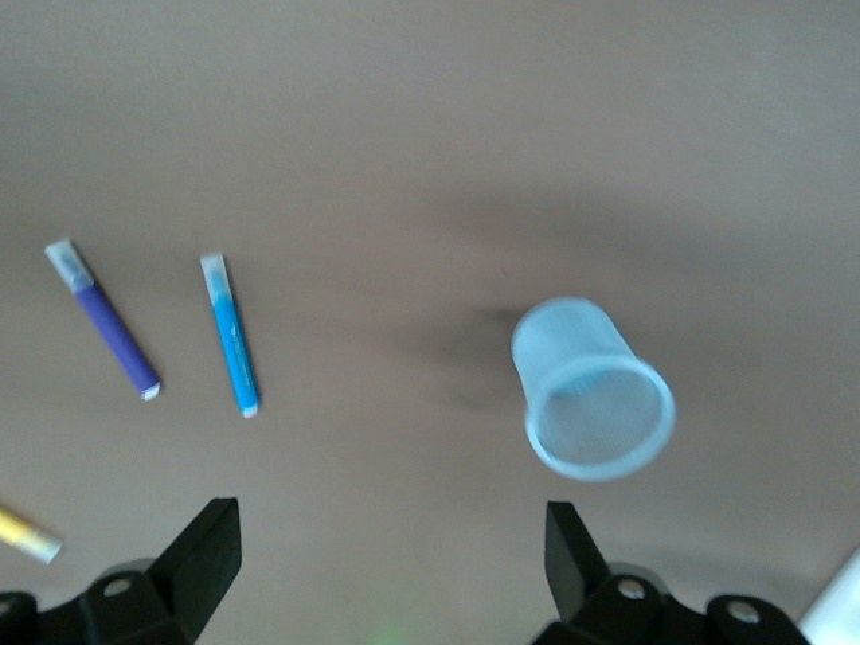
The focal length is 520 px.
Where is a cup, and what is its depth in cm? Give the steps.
Position in the image: (598, 403)
Endpoints: (518, 324), (643, 465)
Size in the image = √((643 - 518)² + (465 - 324)²) = 188 px
Actual size ≈ 13.2 cm
Depth = focal length × actual size / size in the image = 520 × 13.2 / 188 = 36.5 cm
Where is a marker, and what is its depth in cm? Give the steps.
Position in the image: (61, 251)
Endpoints: (55, 243), (154, 395)
Size in the image = √((154 - 55)² + (395 - 243)²) = 181 px
Actual size ≈ 13.2 cm
Depth = focal length × actual size / size in the image = 520 × 13.2 / 181 = 37.9 cm
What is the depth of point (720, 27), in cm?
31.4
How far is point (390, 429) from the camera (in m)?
0.44
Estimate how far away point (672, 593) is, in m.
0.53
